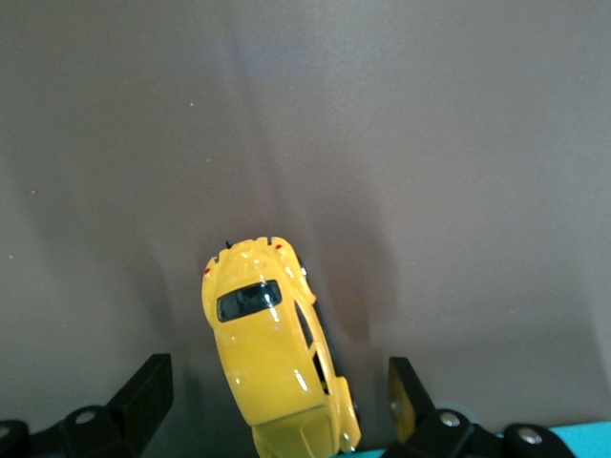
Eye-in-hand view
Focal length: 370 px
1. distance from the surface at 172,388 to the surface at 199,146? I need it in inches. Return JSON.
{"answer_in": 4.1}
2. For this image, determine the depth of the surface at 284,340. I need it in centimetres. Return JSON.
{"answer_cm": 14.3}
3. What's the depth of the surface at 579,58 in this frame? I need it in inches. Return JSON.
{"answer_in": 6.3}
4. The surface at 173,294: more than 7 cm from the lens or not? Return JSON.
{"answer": true}
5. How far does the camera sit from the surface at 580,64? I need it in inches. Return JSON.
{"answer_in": 6.3}
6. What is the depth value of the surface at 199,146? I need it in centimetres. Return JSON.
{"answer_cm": 16.6}
